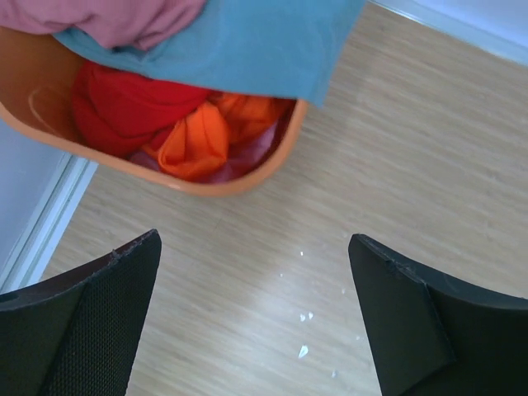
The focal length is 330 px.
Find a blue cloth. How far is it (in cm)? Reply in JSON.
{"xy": [252, 47], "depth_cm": 26.3}
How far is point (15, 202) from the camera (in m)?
0.426
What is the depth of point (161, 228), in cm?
42.0
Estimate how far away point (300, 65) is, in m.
0.263
